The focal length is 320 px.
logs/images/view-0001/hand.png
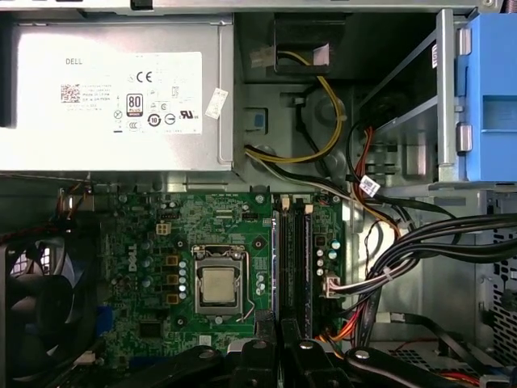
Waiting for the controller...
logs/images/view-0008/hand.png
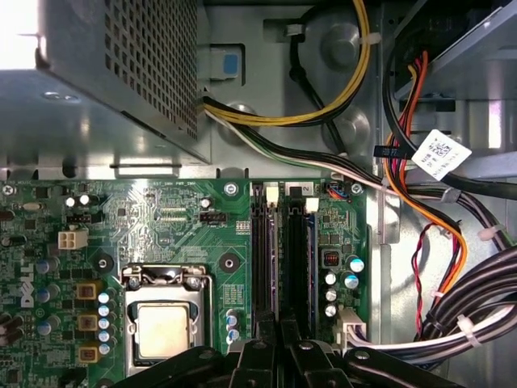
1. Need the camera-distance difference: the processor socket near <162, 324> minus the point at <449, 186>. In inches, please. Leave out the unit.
1.1
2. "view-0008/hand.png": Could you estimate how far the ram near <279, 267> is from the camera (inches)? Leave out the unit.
7.0
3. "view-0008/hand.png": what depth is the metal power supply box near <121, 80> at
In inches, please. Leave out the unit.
2.9
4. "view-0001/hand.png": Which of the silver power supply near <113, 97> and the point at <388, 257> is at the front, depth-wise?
silver power supply near <113, 97>
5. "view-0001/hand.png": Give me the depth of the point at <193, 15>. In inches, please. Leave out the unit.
6.5
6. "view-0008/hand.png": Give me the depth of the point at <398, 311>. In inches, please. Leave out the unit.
7.6
